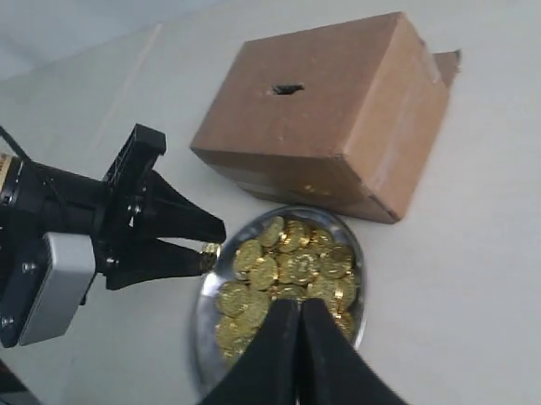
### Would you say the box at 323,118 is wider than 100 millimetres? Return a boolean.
True

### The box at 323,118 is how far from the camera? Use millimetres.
I'd say 352 millimetres.

